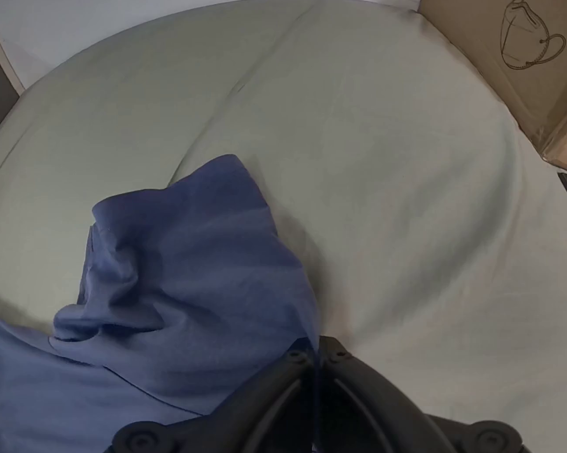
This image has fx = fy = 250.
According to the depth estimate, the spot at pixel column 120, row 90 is 273 mm from the camera.
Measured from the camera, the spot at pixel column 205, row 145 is 195 mm away.
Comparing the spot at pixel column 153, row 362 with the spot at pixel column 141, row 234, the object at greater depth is the spot at pixel column 141, row 234.
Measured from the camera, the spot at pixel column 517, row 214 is 147 mm away.
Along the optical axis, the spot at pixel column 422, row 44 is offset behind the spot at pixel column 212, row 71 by 47 mm.
